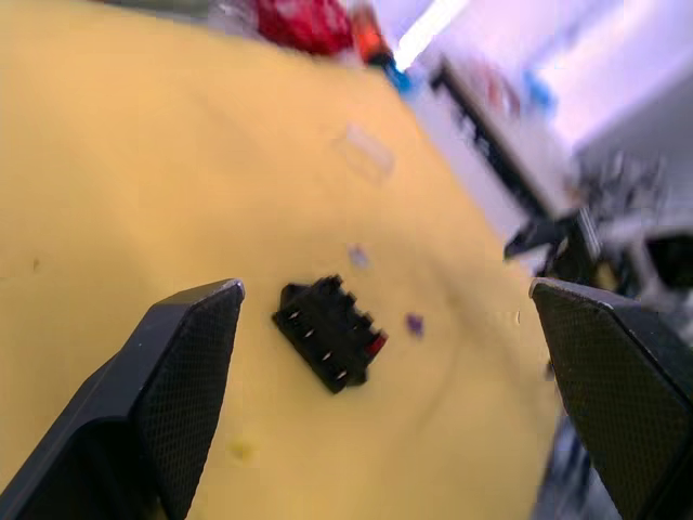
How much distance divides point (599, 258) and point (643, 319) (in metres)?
0.26

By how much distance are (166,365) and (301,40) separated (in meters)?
0.54

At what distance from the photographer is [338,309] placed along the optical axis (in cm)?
27.6

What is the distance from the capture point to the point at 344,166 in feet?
1.47

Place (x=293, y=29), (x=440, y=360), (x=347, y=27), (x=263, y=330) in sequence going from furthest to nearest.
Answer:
(x=347, y=27) → (x=293, y=29) → (x=440, y=360) → (x=263, y=330)

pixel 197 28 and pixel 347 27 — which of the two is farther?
pixel 347 27

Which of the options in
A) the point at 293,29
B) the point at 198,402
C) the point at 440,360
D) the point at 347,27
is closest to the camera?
the point at 198,402

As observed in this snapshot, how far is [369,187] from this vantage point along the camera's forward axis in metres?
0.46

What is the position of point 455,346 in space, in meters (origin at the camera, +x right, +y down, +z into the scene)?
(0.106, 0.087, 0.404)

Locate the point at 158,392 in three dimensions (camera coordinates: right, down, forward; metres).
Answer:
(-0.027, 0.020, 0.061)

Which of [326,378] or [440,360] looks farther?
[440,360]

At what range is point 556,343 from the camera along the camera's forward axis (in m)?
0.09

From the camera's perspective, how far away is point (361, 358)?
26.6 centimetres

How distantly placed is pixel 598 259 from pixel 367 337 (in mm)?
173

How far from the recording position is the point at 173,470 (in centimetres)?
6.5

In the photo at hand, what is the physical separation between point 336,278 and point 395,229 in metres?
0.18

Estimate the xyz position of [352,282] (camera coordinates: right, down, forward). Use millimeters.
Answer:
(6, 22, 350)

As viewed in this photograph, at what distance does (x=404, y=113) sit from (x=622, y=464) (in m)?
0.69

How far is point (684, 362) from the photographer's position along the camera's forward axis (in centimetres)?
6.3

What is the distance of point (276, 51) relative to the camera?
0.50 meters

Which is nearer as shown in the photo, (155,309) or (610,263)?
(155,309)

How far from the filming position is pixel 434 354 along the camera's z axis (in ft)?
1.23

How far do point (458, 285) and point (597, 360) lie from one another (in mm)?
414
